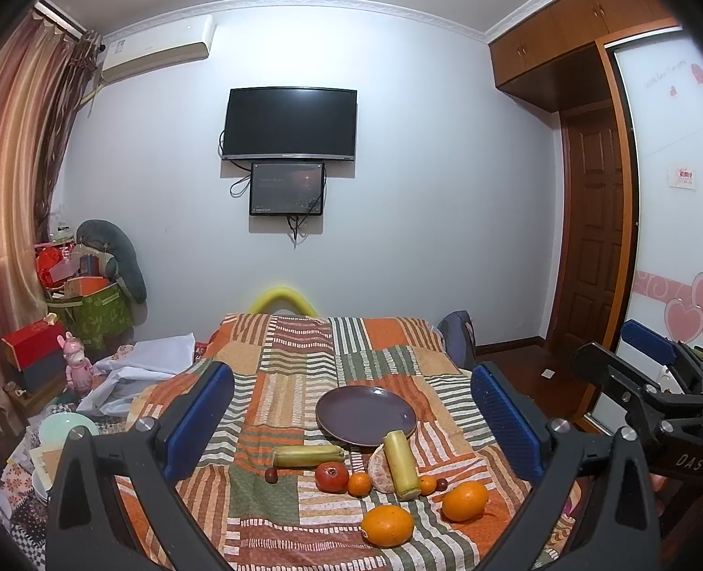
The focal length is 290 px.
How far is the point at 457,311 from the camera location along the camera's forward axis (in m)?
1.853

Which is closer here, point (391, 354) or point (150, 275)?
point (391, 354)

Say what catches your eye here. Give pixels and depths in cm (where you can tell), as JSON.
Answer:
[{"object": "cloth-covered table", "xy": [399, 355], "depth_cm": 74.9}, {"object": "red persimmon", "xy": [332, 477], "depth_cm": 32.8}, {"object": "wardrobe", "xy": [667, 216]}, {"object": "dark bag", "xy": [459, 336], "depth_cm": 160.9}, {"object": "empty purple plate", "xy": [366, 415], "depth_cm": 51.8}, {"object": "peeled citrus", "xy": [381, 473], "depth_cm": 35.3}]

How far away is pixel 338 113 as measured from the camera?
1358 mm

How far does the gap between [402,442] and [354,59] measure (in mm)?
1893

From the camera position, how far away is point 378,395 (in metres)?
0.579

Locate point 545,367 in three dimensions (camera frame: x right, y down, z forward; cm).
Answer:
(145.7, 62.2, 171.5)

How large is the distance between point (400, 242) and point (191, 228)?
1224 millimetres

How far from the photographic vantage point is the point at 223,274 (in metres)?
1.512

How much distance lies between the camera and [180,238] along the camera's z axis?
1.413 meters

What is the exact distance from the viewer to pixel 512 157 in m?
1.672

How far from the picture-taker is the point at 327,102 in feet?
4.369

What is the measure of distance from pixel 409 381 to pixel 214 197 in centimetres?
137.9

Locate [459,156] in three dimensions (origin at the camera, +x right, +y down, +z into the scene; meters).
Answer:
(0.693, -0.828, 1.604)

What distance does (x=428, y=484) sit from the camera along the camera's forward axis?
32.9 cm

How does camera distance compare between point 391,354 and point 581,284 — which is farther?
point 581,284

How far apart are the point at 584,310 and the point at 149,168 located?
309.4 centimetres

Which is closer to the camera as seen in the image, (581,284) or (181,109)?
(181,109)
